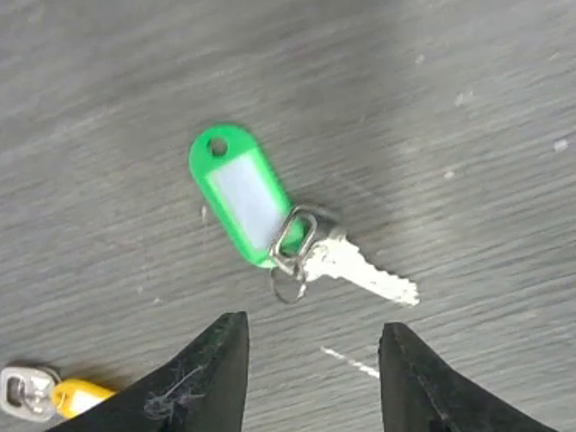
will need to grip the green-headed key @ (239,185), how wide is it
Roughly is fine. The green-headed key @ (239,185): about 2 cm.
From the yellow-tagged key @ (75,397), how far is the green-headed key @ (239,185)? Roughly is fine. Around 10 cm, point to point.
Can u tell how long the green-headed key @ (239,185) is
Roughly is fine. It measures roughly 4 cm.
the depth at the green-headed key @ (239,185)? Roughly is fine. Depth: 19 cm.
